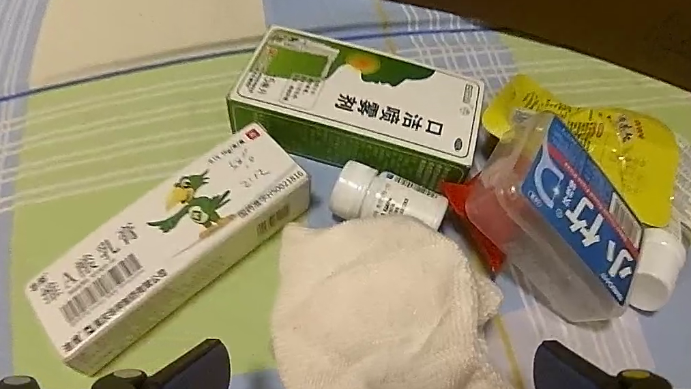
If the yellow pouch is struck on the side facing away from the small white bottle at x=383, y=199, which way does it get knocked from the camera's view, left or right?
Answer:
left
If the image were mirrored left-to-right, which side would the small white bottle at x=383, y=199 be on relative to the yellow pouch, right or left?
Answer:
right
